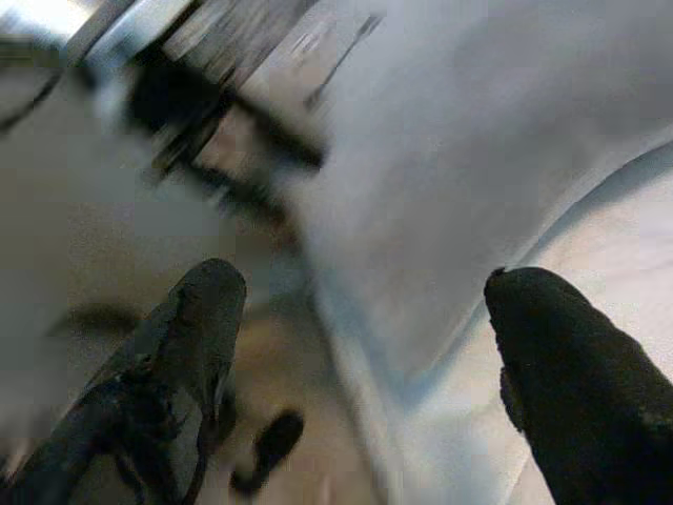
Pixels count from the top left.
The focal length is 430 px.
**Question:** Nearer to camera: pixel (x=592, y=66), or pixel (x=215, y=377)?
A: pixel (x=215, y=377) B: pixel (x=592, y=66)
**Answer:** A

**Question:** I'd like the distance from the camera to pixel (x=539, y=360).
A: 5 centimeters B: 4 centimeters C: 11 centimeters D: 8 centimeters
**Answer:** D

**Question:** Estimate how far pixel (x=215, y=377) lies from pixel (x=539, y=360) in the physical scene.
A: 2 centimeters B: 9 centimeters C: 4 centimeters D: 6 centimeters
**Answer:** D

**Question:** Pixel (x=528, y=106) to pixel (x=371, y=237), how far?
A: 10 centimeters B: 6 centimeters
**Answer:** A

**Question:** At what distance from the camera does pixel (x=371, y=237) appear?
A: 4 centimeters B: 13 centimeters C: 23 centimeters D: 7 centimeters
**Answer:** C

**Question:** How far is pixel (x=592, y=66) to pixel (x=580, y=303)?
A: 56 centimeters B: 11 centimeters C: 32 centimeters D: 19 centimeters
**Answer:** D

